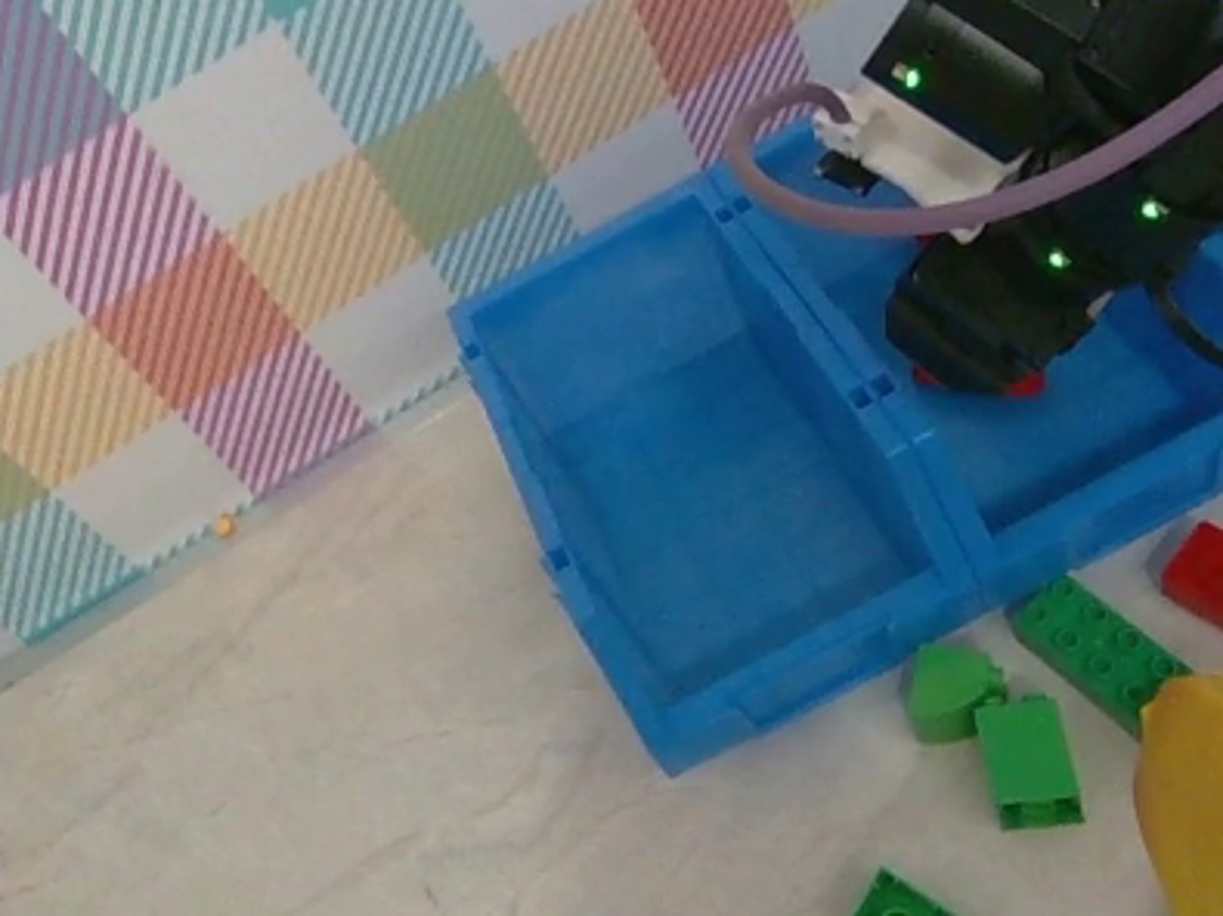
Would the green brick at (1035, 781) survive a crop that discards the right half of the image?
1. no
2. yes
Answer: 1
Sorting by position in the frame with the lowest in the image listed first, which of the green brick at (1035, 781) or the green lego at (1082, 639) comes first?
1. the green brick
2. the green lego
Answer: 1
